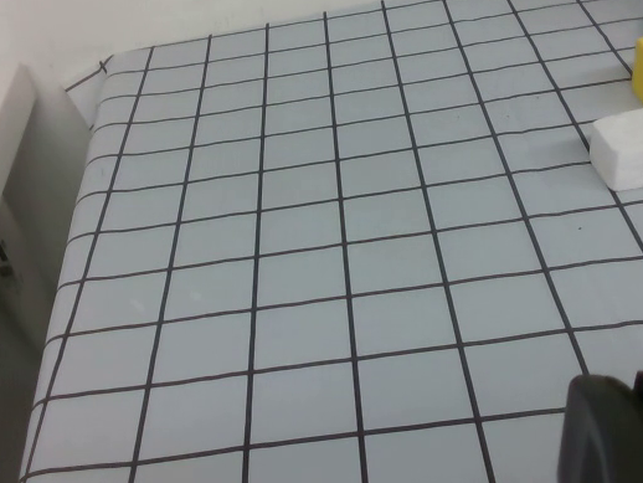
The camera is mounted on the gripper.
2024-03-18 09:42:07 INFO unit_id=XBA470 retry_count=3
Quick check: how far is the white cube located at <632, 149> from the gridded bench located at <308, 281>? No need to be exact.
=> 176 millimeters
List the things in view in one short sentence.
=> A white table with a dark grid, a white block, part of a yellow object and a dark gripper tip are in view.
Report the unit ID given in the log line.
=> The unit ID is XBA470.
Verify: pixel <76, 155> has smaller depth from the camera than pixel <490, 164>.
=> no
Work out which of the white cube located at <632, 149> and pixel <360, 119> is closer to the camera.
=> the white cube located at <632, 149>
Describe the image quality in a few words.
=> Slightly soft, evenly lit.
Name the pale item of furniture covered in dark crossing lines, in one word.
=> Table
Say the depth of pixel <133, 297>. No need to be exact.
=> 379 millimeters
